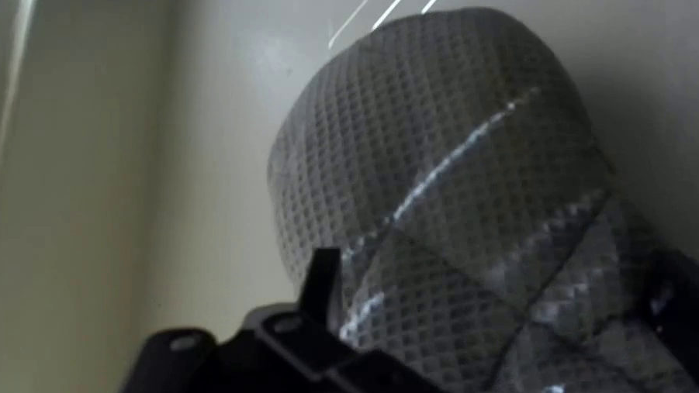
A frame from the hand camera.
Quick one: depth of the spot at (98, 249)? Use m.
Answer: 0.291m
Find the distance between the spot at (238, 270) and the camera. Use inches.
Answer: 10.7in
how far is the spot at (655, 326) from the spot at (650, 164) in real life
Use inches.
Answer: 2.7in
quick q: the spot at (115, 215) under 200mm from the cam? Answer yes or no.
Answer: no
